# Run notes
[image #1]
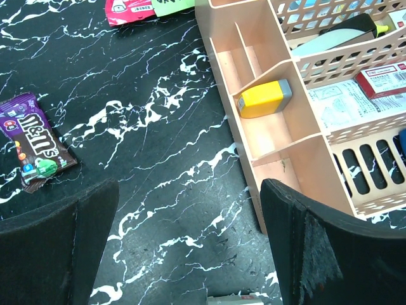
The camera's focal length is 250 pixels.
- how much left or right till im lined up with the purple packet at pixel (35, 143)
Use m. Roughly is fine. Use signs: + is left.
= 0.18
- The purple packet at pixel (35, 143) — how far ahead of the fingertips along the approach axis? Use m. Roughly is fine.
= 0.11
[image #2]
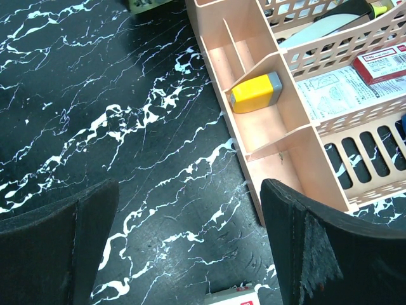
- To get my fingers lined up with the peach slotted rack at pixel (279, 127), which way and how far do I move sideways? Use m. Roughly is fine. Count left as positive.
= -0.10
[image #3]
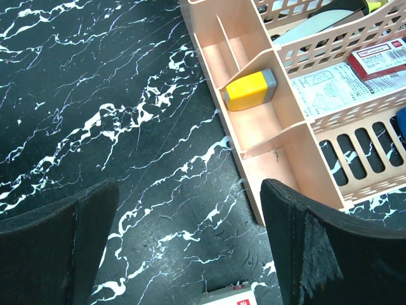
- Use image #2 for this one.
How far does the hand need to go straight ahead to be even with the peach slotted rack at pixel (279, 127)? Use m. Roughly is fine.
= 0.13
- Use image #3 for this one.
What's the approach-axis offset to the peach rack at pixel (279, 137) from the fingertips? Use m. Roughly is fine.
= 0.09
